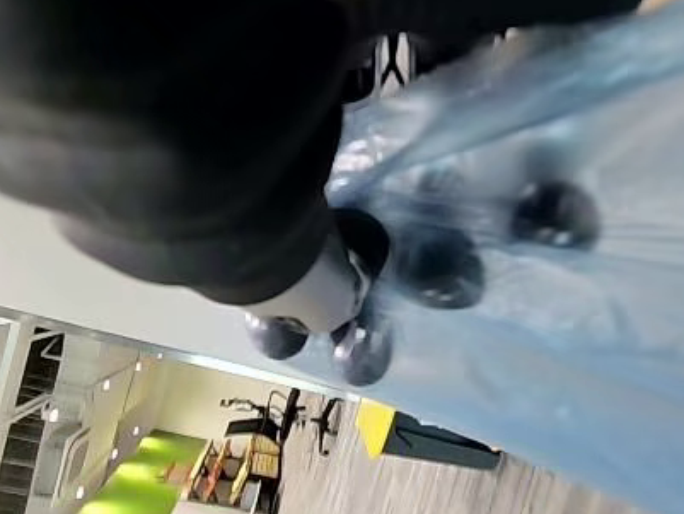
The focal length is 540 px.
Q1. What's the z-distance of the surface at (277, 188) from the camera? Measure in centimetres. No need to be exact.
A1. 8 centimetres

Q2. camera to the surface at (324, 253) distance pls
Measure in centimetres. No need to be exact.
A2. 12 centimetres

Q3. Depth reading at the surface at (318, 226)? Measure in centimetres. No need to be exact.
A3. 10 centimetres

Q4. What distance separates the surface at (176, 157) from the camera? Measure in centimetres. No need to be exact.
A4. 7 centimetres

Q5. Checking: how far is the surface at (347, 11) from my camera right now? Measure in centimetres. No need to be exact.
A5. 8 centimetres

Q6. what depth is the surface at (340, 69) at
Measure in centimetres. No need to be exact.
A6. 8 centimetres

